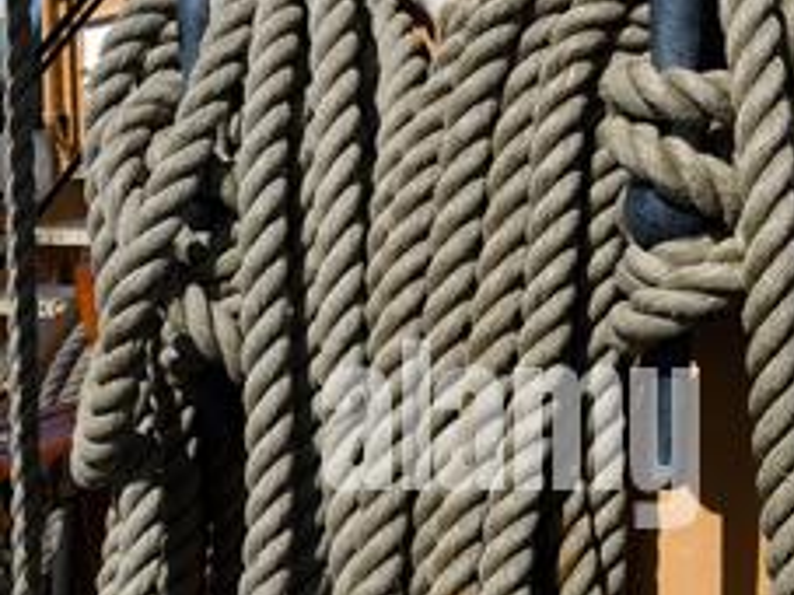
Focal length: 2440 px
Where along the depth axis is the thick rope coil at (243, 484), counting from the camera (metres)? Answer in a sentence.
The scene depth at the thick rope coil at (243, 484) is 1.78 m.

How far into the scene is the rope knot, counting from the camera (metres)? Answer in a sentence.
Measured from the camera, the rope knot is 1.51 m away.

What distance separates point (718, 558) from point (208, 432) (metres)? Tell me briefly.
The Euclidean distance from point (718, 558) to point (208, 432) measures 0.39 m.

Along the viewing direction, how far away is point (208, 432) (metres)? Tell me briefly.
The camera sees point (208, 432) at a depth of 1.77 m.

